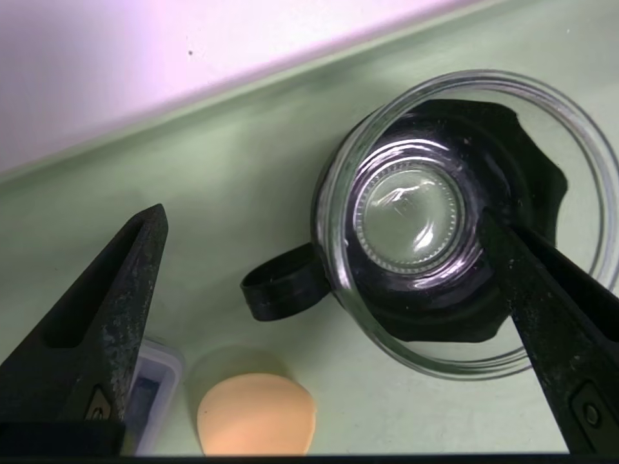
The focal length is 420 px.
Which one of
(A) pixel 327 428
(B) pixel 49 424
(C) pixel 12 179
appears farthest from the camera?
(A) pixel 327 428

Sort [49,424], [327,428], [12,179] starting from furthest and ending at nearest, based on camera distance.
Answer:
[327,428] > [12,179] > [49,424]

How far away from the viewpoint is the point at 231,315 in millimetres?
147

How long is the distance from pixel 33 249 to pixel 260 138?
0.284ft

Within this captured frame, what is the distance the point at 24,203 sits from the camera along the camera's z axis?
134 millimetres

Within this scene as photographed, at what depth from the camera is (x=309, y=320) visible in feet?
0.495

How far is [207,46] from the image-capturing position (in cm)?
14.1

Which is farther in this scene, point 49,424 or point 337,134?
point 337,134

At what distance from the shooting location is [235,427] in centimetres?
14.4

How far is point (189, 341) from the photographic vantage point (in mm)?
146

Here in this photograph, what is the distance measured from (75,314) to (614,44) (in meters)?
0.197

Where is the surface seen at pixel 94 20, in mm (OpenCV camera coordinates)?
(-73, -72, 136)

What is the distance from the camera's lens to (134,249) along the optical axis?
9.7cm

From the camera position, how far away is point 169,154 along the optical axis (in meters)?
0.139

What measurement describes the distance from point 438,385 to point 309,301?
0.080 m

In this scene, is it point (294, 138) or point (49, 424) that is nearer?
point (49, 424)

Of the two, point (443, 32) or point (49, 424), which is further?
point (443, 32)

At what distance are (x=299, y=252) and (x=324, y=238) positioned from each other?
0.97 inches

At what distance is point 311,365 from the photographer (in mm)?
153

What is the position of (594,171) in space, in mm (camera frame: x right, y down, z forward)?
(75, -16, 112)

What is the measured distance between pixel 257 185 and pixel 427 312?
71 mm

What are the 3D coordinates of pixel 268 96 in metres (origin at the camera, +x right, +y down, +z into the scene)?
(-0.014, -0.046, 0.142)

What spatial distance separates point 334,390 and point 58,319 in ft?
0.344
